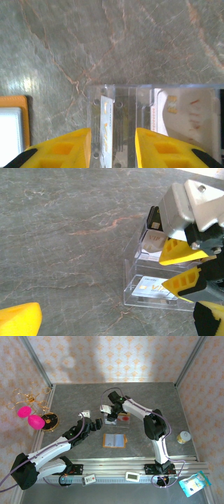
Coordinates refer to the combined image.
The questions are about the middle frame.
**Question:** Which is the closer of the two, pixel (82, 198) or pixel (183, 315)?
**Answer:** pixel (183, 315)

**Question:** Need depth of the silver credit card at (153, 288) from the camera. Roughly is fine.
**Answer:** 0.24 m

**Question:** Give me the depth of pixel (1, 274). Roughly is fine.
**Answer:** 0.23 m

**Question:** how far away is pixel (200, 325) from the camera in this shot
Roughly is fine.
**Answer:** 0.09 m

**Question:** Which is closer to the camera if you compare pixel (39, 189) and pixel (110, 261)?
**Answer:** pixel (110, 261)

**Question:** Tell me the distance from the viewpoint to pixel (213, 280). Roughly is fine.
**Answer:** 0.14 m

